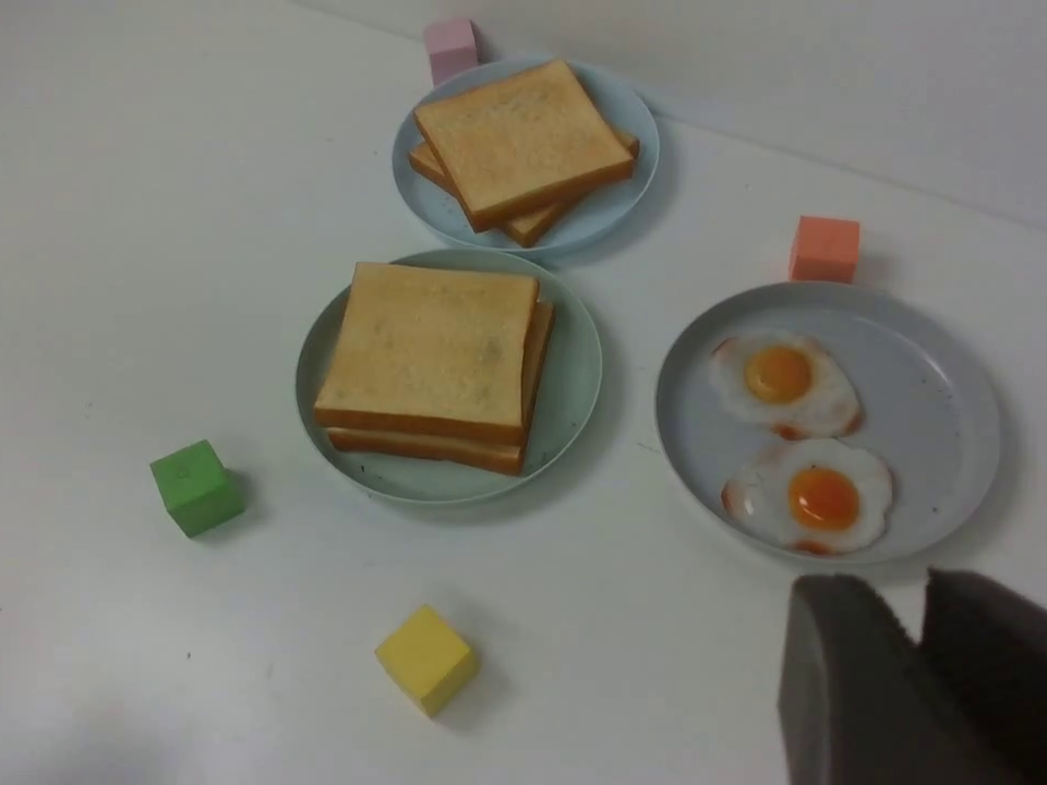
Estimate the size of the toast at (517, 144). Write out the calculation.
Real span: about 11.5 cm
Endpoints: (445, 171), (599, 114)
Span in the image = sqrt((599 - 445)^2 + (171 - 114)^2) = 164 px
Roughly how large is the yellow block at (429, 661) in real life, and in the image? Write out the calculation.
Real span: about 4.4 cm
Endpoints: (396, 629), (458, 690)
Span in the image = sqrt((458 - 396)^2 + (690 - 629)^2) = 87 px
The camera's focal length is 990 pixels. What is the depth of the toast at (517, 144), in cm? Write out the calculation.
Depth = focal length * real span / span in the image = 990 * 11.5 / 164 = 69.4 cm
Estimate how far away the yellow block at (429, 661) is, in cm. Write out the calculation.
Depth = focal length * real span / span in the image = 990 * 4.4 / 87 = 50.1 cm
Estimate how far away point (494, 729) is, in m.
0.498
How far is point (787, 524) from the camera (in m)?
0.536
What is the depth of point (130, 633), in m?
0.543
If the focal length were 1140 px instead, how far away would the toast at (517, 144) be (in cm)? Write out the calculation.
Depth = focal length * real span / span in the image = 1140 * 11.5 / 164 = 79.9 cm
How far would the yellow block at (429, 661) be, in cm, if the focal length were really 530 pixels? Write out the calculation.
Depth = focal length * real span / span in the image = 530 * 4.4 / 87 = 26.8 cm
